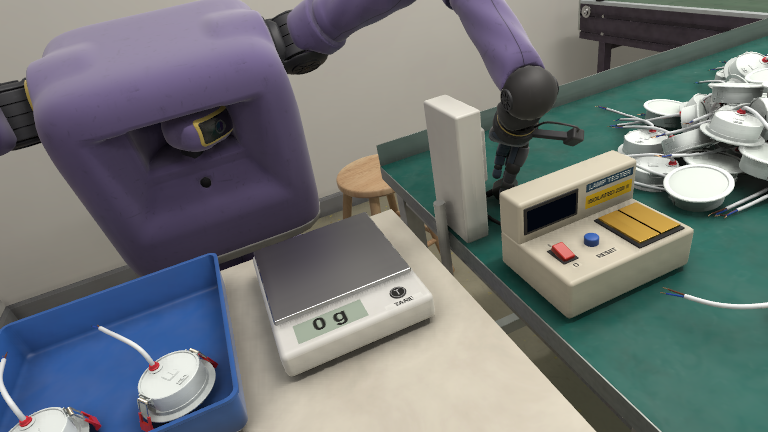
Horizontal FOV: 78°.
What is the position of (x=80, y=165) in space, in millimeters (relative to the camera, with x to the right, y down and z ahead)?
(-485, -81, 757)

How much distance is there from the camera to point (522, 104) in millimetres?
613

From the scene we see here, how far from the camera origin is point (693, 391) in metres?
0.471

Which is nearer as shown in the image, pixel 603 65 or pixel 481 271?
pixel 481 271

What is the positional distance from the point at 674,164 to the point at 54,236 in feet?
7.264

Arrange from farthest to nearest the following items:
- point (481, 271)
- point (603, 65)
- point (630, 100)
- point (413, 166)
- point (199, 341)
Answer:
point (603, 65) > point (630, 100) > point (413, 166) > point (481, 271) > point (199, 341)

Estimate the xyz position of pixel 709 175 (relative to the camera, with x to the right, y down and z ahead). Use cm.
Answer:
(49.2, -6.1, 71.6)

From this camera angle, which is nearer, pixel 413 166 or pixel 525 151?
pixel 525 151

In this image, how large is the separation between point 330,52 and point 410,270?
0.486 metres

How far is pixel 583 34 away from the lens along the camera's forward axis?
2.195 metres

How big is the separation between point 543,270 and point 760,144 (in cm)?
44.2

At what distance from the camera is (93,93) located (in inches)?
28.53

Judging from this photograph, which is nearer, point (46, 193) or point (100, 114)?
point (100, 114)

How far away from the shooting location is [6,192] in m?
1.843

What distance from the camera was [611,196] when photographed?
2.109 ft

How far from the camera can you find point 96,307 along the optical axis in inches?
27.62

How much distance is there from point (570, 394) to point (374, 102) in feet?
4.932

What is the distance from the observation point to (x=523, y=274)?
635 mm

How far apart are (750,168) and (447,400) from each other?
0.583m

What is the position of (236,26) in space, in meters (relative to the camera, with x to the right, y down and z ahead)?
(-0.260, -0.334, 0.834)

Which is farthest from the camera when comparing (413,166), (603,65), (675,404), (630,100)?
(603,65)

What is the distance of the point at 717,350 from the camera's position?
0.506m

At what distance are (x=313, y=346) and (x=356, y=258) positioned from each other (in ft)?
0.504
